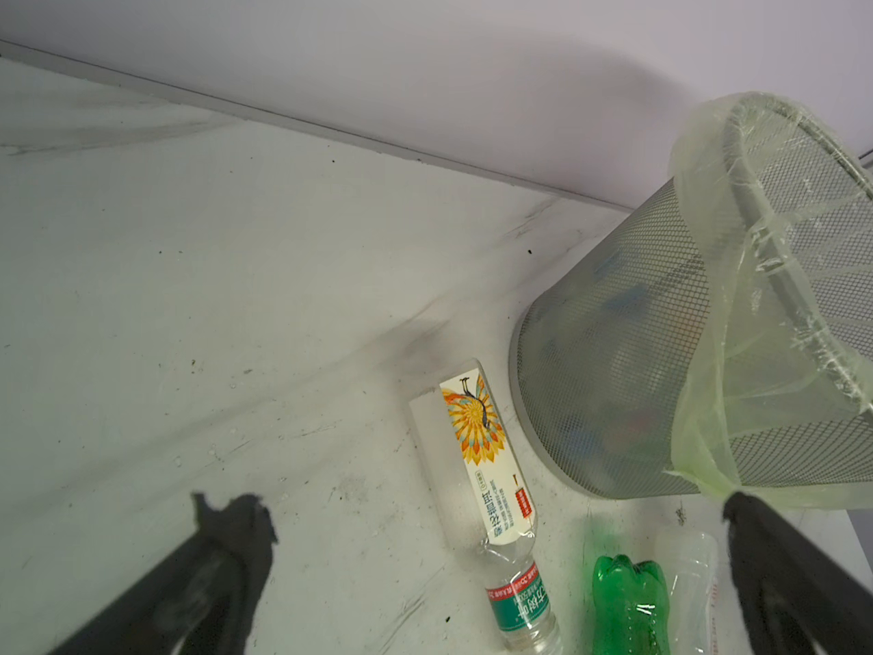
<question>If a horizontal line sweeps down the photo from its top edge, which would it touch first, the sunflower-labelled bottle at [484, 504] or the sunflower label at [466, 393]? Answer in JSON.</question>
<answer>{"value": "the sunflower label"}</answer>
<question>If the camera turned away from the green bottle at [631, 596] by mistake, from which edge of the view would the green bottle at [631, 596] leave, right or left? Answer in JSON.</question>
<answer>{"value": "right"}</answer>
